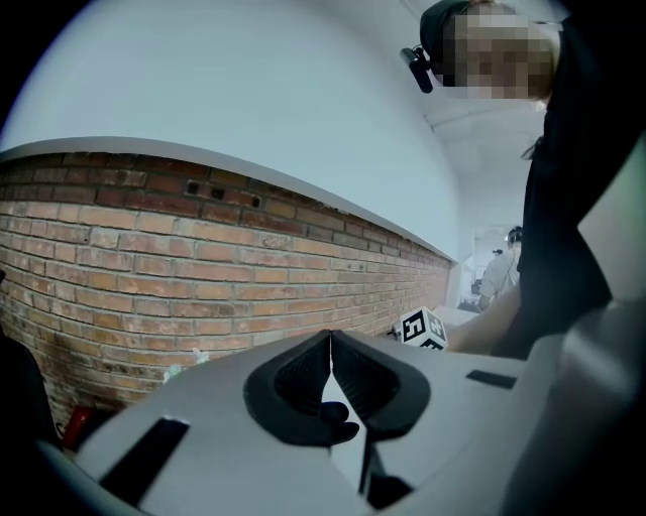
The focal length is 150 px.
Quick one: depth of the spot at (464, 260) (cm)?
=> 219.2 centimetres
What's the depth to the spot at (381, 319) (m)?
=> 0.923 metres
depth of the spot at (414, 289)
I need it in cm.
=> 122.4 centimetres
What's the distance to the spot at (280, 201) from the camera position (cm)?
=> 50.0 centimetres
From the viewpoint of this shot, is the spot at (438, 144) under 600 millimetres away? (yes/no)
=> no
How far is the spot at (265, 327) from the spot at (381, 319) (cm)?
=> 74.3 centimetres
